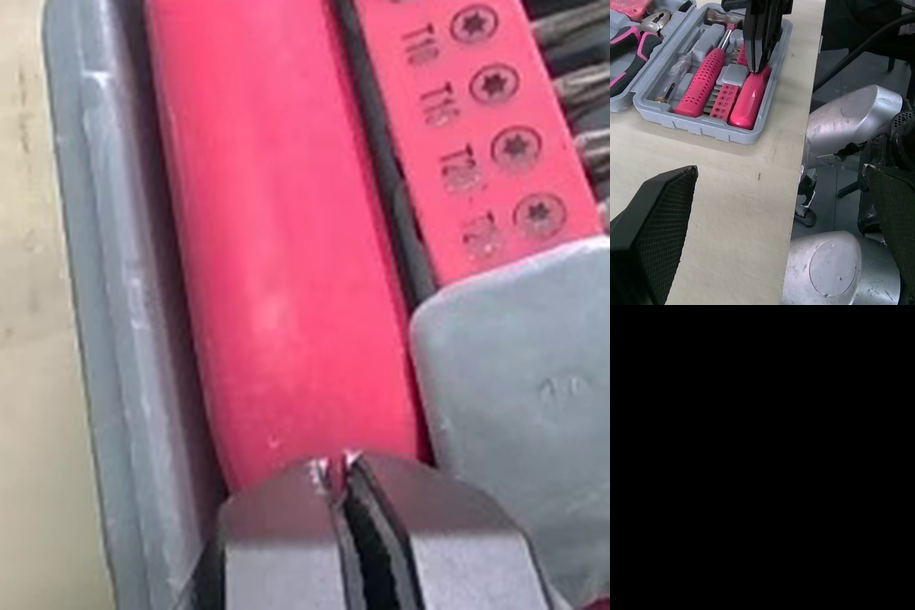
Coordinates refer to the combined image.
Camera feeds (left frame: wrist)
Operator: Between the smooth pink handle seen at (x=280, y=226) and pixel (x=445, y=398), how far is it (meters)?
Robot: 0.023
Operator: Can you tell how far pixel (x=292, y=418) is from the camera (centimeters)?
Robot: 10.9
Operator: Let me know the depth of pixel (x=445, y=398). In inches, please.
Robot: 4.3
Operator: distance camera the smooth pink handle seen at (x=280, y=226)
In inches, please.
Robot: 4.6
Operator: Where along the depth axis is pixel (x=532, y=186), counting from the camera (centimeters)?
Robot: 11.6
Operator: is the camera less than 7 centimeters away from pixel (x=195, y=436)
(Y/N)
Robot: N
